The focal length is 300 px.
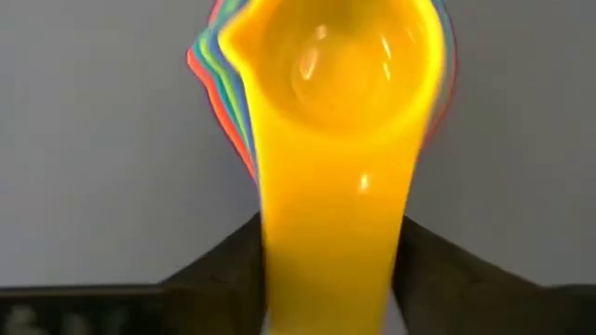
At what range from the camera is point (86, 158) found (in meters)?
0.15

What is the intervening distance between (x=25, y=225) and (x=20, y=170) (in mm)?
28

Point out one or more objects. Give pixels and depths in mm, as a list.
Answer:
- yellow cup [335,65]: 87 mm

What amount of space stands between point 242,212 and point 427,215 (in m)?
0.10

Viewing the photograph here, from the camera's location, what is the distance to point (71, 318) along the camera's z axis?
36 mm

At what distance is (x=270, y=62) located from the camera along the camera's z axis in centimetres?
8.4

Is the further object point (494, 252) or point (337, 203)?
point (494, 252)

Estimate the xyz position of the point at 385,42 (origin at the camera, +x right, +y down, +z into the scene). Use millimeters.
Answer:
(24, -36, 84)

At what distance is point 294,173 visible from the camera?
79 mm

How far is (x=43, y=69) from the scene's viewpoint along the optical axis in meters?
0.15

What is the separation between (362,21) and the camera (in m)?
0.08

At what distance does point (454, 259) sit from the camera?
0.225 ft

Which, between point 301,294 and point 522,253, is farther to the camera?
point 522,253

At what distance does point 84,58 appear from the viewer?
0.491 ft

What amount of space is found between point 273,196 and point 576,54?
177 mm

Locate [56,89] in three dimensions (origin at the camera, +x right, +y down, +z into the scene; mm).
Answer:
(-123, -41, 150)

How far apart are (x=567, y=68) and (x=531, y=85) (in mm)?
20
